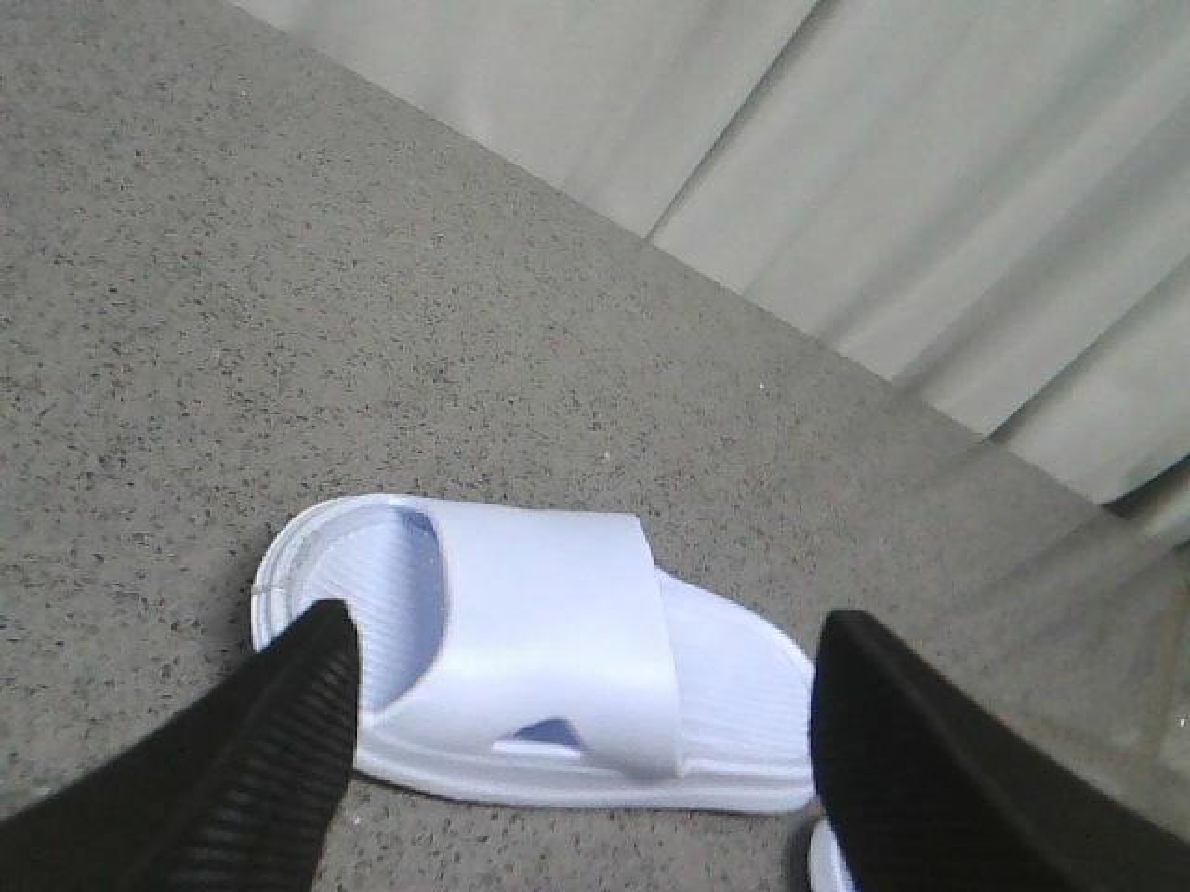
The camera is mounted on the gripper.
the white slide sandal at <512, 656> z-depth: 27 centimeters
